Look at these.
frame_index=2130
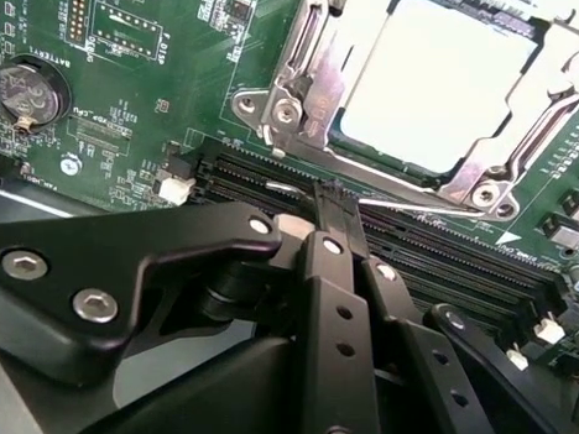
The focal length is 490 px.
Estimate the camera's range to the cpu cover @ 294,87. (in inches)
Around 5.8 inches.

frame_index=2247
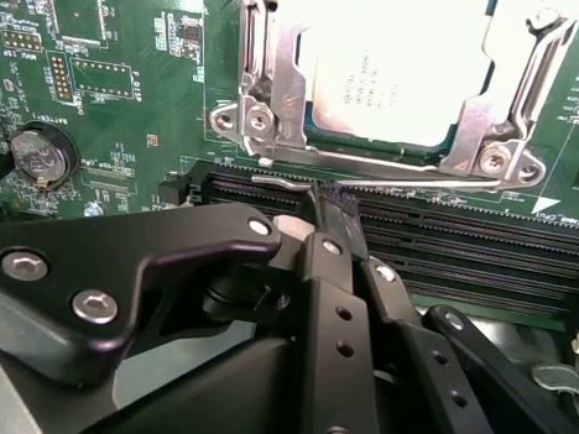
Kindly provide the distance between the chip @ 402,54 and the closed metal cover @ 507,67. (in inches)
Around 1.1 inches.

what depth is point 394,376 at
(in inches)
Around 3.9 inches.

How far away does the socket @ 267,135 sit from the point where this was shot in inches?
Around 5.9 inches.

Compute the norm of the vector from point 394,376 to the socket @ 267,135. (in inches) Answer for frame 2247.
Around 3.2 inches.

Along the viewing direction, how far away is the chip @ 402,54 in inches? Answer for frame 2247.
Around 5.1 inches.

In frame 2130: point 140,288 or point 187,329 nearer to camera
Point 140,288.

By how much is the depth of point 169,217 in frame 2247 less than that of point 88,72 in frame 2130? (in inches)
2.1 inches.

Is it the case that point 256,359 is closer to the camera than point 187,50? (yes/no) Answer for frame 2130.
Yes.

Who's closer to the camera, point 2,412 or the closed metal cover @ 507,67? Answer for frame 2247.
Point 2,412.

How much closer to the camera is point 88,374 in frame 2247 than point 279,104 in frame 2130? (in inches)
3.1 inches.

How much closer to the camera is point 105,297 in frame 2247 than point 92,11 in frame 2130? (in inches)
2.7 inches.

